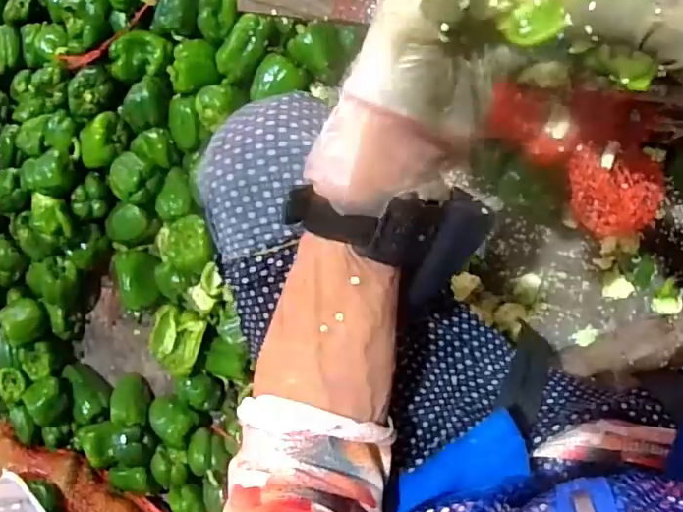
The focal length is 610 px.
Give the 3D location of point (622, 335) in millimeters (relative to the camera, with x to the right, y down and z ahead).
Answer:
(326, 100, 658)

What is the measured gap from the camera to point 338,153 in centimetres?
29.3

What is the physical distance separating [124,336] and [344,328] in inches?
25.21

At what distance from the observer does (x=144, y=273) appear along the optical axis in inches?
30.70

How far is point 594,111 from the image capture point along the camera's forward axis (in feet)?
1.251

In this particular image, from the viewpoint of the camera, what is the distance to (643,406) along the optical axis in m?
0.349

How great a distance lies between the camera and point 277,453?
1.054 feet

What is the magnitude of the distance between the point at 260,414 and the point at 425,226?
141 mm

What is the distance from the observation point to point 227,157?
0.345 meters

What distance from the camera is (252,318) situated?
0.374 m

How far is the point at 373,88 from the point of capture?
28.5 centimetres

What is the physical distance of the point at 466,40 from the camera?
299 millimetres

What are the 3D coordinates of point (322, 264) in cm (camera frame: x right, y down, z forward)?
(-1.0, 0.4, 31.4)

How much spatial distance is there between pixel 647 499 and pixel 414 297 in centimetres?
17.4

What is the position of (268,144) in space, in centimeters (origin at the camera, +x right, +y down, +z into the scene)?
(-4.3, -6.1, 34.0)

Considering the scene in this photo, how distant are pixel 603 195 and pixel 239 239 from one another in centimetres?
25.1
